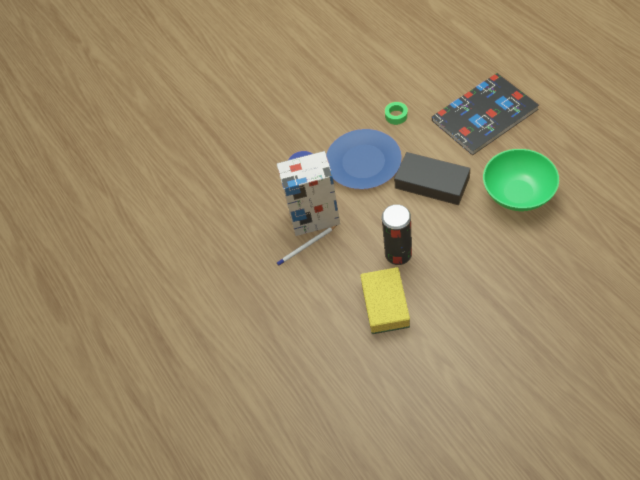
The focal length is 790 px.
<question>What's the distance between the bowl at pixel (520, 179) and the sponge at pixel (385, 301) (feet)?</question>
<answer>The 3D distance between the bowl at pixel (520, 179) and the sponge at pixel (385, 301) comes to 1.3 ft.</answer>
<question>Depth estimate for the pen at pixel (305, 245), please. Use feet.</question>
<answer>The pen at pixel (305, 245) sits 5.1 ft from the camera.</answer>
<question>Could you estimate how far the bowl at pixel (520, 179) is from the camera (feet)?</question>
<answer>The distance from the camera to the bowl at pixel (520, 179) is 5.2 ft.</answer>
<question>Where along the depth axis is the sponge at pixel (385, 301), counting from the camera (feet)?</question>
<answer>From where the picture was taken, the sponge at pixel (385, 301) is about 4.7 ft away.</answer>
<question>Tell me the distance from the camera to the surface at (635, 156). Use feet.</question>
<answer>From the look of it, the surface at (635, 156) is 5.2 ft from the camera.</answer>
